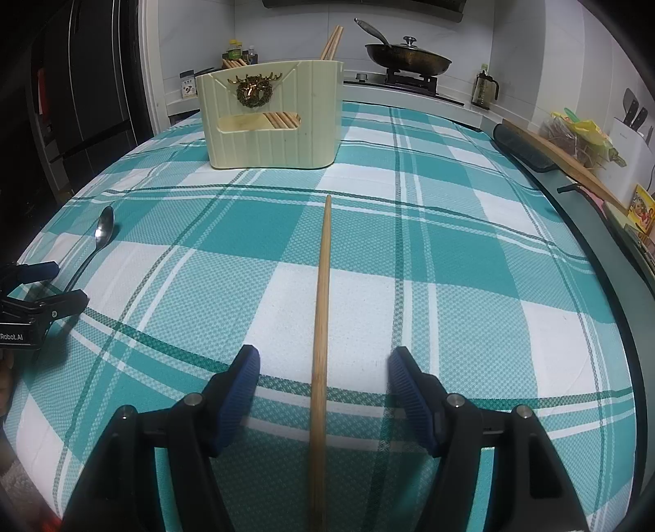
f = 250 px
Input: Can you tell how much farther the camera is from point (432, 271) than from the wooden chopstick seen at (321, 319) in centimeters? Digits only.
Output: 2.6
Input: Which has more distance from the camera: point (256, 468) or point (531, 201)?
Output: point (531, 201)
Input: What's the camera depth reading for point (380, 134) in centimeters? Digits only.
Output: 36.4
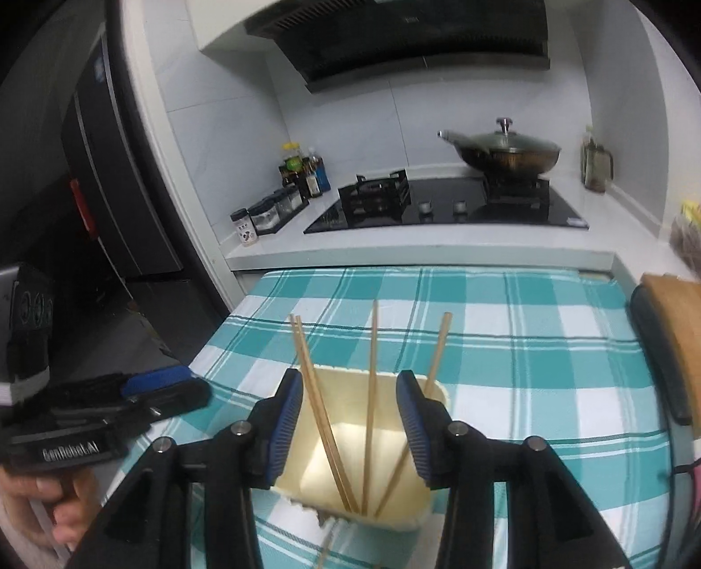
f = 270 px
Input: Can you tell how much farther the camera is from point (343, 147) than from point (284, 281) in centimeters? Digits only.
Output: 37.3
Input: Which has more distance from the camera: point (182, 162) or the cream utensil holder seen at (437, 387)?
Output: point (182, 162)
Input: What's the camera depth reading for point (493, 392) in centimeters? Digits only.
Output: 30.3
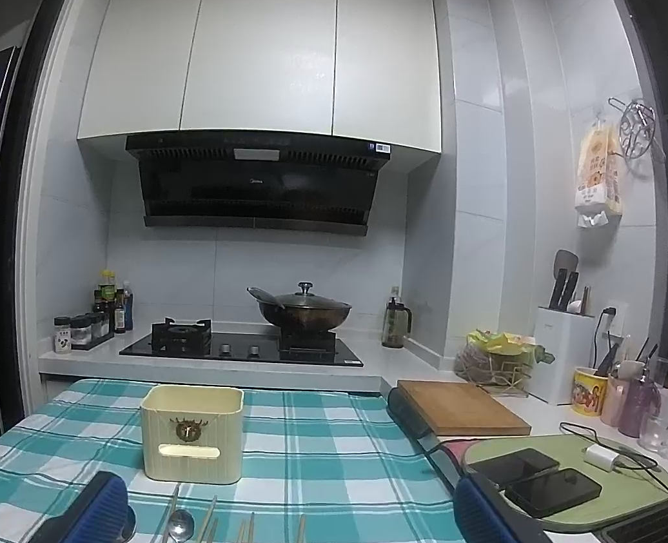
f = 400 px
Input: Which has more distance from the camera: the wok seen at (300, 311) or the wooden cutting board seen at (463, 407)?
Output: wok
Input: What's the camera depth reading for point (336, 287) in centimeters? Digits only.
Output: 166.1
